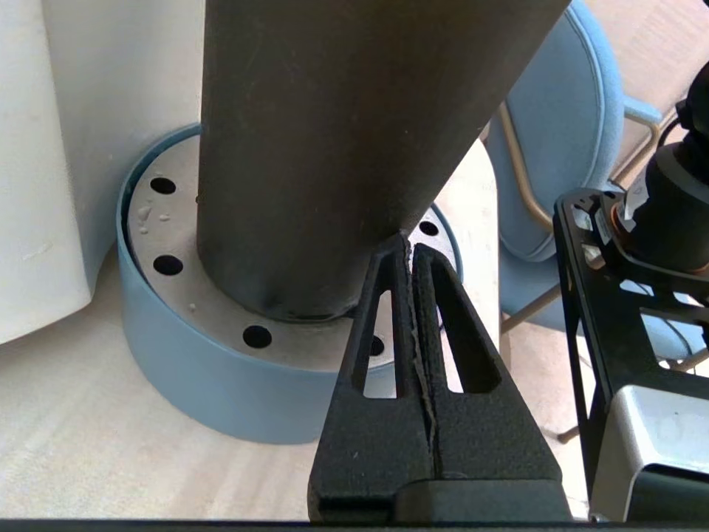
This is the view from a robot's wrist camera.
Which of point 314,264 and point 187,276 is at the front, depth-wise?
point 314,264
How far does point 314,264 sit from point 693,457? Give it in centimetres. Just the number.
28.0
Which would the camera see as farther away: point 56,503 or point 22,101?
point 56,503
